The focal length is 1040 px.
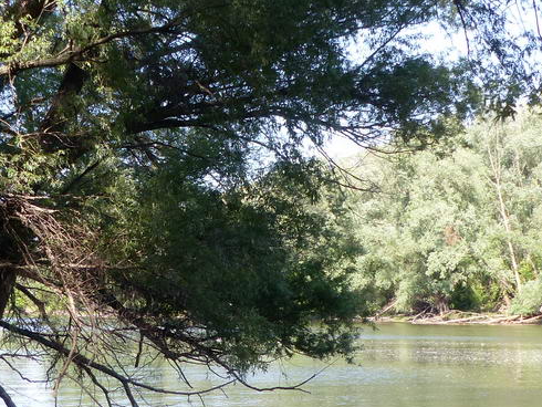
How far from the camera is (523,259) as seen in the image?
67438mm

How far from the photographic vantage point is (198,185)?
15128 millimetres

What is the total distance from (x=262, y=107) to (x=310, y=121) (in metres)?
0.80

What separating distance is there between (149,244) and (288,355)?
4.69 meters

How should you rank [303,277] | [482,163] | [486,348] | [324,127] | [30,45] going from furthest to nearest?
[482,163]
[486,348]
[303,277]
[324,127]
[30,45]

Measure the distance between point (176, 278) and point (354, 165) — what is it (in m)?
10.1

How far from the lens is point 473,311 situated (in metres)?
69.6

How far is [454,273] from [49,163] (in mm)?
56340

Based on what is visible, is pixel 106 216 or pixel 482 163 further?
pixel 482 163

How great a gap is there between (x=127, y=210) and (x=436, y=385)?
20058 mm

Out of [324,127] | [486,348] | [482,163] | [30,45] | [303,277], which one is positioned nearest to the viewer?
[30,45]

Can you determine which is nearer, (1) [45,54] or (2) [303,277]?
(1) [45,54]

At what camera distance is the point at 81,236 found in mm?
12594

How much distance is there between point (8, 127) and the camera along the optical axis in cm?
1221

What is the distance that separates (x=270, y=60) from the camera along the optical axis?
12928mm

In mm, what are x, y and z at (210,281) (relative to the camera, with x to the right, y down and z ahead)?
(-839, 1075, 14409)

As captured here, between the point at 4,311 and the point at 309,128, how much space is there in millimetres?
6117

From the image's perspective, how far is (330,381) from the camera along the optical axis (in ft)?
106

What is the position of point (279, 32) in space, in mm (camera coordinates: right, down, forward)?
(96, -2113, 12917)

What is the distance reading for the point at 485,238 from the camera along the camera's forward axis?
64.9m

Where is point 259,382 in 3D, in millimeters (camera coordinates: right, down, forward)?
(-376, 5434, 31957)

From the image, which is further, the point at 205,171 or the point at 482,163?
the point at 482,163

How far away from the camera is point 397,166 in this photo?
1615 centimetres
